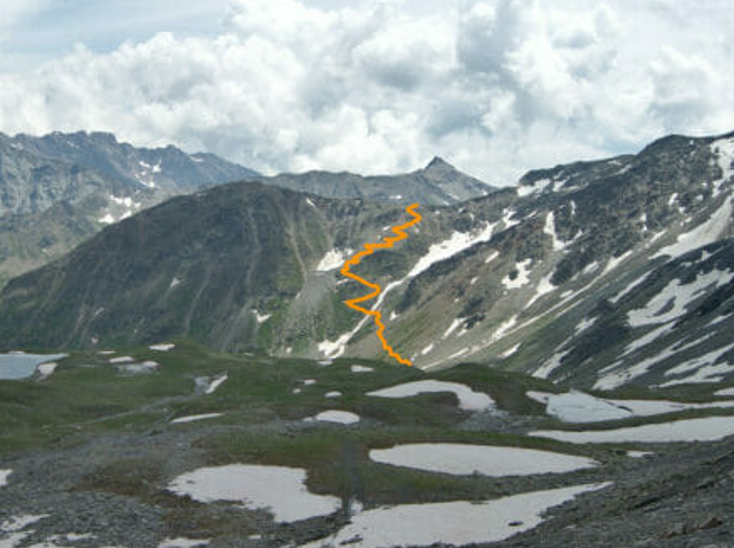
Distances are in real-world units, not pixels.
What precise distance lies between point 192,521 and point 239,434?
20116 millimetres

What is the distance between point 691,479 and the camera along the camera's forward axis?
39.2 metres

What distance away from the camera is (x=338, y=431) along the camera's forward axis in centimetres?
6424

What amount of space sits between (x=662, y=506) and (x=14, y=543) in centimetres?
2943

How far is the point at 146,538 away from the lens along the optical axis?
1544 inches

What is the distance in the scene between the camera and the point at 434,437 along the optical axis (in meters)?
61.6

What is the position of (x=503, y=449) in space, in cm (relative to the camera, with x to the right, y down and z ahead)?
(959, 1282, 5988)

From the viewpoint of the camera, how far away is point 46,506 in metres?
44.0

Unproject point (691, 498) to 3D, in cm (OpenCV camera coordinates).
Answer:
(1365, 963, 3588)

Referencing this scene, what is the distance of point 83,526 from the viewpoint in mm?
39906

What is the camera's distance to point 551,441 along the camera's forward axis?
6601 cm

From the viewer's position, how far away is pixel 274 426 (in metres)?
73.0

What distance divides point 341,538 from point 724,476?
17.6 meters

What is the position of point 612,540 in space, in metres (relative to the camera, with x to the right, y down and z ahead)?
(9.12, 10.12, 31.58)

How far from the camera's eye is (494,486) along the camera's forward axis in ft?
163
